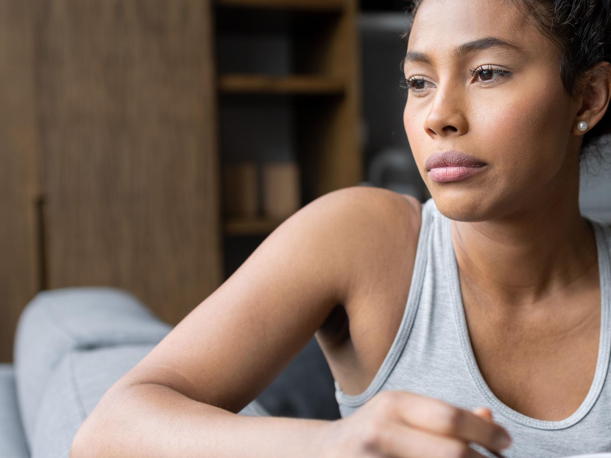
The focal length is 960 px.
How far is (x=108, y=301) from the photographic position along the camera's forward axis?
1576mm

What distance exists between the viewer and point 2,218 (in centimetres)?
269

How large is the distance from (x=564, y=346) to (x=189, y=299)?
190 centimetres

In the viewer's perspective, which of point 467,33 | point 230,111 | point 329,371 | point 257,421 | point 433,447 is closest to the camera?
point 433,447

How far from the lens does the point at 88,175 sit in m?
2.72

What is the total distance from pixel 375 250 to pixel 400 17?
2297 millimetres

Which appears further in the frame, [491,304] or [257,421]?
[491,304]

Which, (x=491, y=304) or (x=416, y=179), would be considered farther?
(x=416, y=179)

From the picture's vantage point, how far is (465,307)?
101 centimetres

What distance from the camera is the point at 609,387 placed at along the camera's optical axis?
3.05 ft

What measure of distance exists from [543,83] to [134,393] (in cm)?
47

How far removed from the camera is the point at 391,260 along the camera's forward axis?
3.34 ft

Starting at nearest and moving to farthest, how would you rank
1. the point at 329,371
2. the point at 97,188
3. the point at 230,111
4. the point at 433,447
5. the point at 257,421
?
the point at 433,447 → the point at 257,421 → the point at 329,371 → the point at 97,188 → the point at 230,111

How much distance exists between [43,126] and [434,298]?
6.25 ft

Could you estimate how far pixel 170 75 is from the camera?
2.76m

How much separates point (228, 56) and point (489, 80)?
2.58m

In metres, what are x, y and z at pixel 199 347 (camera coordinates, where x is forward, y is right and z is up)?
(0.87, -0.09, -0.11)

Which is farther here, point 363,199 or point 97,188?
point 97,188

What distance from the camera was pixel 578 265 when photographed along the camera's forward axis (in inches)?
40.9

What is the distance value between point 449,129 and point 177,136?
197 cm

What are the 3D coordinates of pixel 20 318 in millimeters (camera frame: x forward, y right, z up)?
(2682, -754, -240)

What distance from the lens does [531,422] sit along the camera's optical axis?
92 cm

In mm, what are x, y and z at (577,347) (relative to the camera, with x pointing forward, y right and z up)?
(986, 285, -124)
